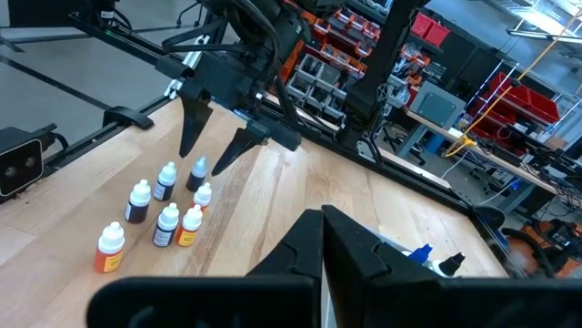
Input: To reach the white cap located at x=112, y=240 from the image centre, should the gripper move away from or towards the image's right edge? Format: JSON
Output: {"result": "away from"}
Input: If you slide a card upward over the picture from the bottom, which of the white cap located at x=112, y=240 or the white-capped bottle located at x=168, y=174 disappears sooner? Format: JSON
Output: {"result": "the white cap"}
